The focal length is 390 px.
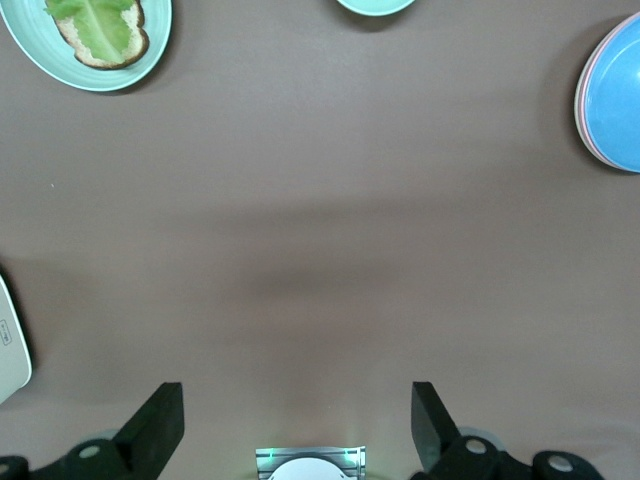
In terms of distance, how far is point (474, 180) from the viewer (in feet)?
1.768

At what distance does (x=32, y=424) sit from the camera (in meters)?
0.657

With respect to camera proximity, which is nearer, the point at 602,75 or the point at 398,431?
the point at 602,75

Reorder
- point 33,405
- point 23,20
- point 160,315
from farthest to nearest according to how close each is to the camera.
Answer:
point 33,405, point 160,315, point 23,20

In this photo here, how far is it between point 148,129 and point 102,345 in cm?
35.0

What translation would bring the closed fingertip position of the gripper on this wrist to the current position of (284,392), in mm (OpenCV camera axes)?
(-54, 184, 477)

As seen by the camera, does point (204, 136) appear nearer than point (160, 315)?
Yes

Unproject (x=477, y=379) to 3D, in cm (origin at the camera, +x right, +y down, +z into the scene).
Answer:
(25.5, 22.4, 63.8)

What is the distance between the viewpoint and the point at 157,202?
54.2 cm

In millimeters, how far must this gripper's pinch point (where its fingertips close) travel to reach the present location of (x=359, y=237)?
409

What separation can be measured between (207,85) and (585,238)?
22.64 inches

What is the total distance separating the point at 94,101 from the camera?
502 mm

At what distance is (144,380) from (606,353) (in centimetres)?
75.7

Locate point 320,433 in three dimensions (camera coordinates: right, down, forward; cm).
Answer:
(-0.5, 32.8, 66.8)

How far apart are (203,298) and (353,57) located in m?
0.400

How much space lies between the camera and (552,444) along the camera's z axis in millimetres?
680

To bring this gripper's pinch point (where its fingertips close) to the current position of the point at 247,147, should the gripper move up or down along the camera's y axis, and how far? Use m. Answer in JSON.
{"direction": "up", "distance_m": 0.193}

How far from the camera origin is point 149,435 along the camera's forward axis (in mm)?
121

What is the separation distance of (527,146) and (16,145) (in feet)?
2.271

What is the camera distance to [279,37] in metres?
0.482

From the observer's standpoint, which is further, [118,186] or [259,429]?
[259,429]

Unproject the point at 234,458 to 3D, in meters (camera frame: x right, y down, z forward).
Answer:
(-0.158, 0.381, 0.684)

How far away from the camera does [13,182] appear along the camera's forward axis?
532mm

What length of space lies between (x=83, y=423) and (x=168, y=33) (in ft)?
2.083

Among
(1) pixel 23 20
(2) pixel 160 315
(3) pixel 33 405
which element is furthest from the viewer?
(3) pixel 33 405

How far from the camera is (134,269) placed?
572mm

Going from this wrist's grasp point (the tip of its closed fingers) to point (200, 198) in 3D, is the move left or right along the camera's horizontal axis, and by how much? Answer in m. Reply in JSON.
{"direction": "left", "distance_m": 0.161}
